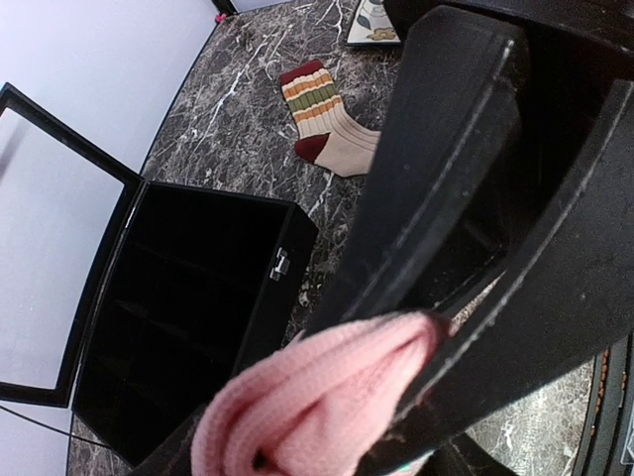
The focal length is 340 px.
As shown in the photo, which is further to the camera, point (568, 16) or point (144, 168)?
point (144, 168)

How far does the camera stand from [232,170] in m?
0.488

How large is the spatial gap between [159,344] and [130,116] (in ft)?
1.435

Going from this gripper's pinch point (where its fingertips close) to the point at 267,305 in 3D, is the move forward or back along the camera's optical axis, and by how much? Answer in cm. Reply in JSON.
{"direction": "forward", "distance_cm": 23.4}

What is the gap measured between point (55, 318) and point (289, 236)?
440 millimetres

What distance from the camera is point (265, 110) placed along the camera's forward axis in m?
0.510

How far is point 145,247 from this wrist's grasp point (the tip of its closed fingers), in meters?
0.403

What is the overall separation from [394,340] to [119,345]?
451 millimetres

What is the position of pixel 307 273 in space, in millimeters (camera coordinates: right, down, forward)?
(-2, 39, 389)

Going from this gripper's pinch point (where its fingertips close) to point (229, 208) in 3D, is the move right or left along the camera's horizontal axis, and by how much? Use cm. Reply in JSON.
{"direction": "left", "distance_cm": 9.5}

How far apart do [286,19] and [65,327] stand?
0.719 metres

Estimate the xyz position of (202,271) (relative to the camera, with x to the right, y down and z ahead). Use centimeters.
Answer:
(-12.2, 3.6, 37.6)

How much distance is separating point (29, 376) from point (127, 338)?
0.243 metres

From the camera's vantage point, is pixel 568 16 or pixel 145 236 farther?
pixel 145 236

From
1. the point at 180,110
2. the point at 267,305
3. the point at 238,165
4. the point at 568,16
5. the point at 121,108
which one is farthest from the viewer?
the point at 180,110

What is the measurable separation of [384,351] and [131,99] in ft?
2.227

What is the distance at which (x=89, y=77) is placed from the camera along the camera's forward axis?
0.458 meters

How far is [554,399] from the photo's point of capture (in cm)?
24.9

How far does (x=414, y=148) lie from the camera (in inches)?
1.69

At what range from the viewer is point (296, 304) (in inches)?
14.97

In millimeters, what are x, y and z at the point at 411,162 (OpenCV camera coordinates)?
(14, -10, 43)

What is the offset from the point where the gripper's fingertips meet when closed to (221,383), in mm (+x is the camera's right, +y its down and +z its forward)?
(-93, 94, 230)

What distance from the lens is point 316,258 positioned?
39.2 centimetres

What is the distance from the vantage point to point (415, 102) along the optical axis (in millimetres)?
44

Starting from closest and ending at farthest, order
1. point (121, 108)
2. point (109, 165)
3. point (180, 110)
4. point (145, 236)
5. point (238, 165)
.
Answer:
1. point (109, 165)
2. point (145, 236)
3. point (238, 165)
4. point (121, 108)
5. point (180, 110)

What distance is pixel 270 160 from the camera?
46.8 cm

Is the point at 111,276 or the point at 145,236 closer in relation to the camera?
the point at 111,276
